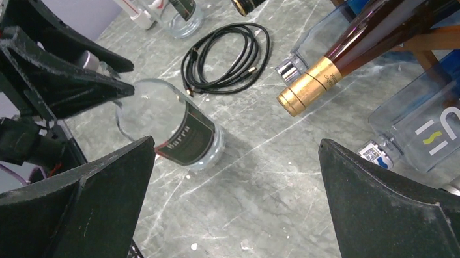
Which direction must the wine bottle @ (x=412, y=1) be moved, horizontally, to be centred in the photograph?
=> left
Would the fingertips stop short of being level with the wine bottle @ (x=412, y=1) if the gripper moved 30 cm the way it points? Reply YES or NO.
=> NO.
